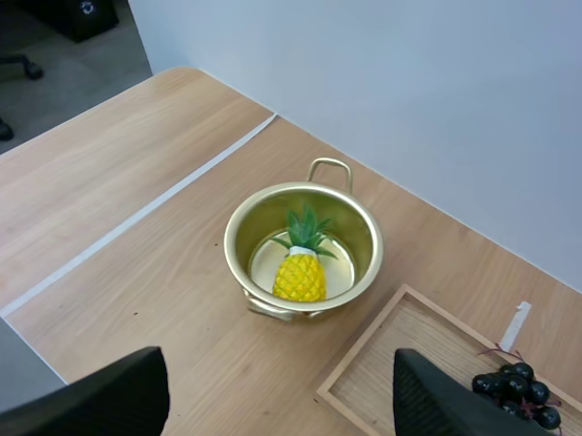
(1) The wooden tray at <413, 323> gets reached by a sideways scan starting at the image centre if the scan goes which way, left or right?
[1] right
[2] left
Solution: [1]
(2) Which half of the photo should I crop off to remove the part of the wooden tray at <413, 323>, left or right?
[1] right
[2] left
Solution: [1]
